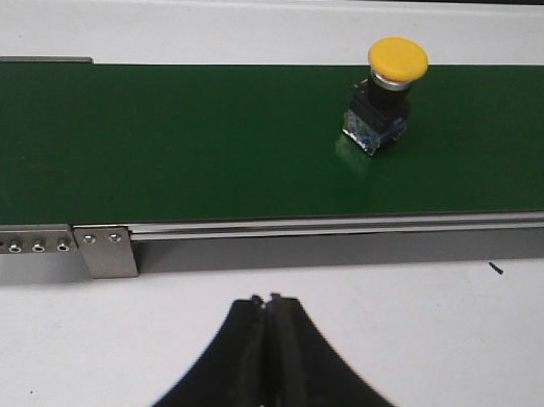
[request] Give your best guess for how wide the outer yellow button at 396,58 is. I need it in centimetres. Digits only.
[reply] 3.7
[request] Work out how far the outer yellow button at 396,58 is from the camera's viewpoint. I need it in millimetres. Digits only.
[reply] 324
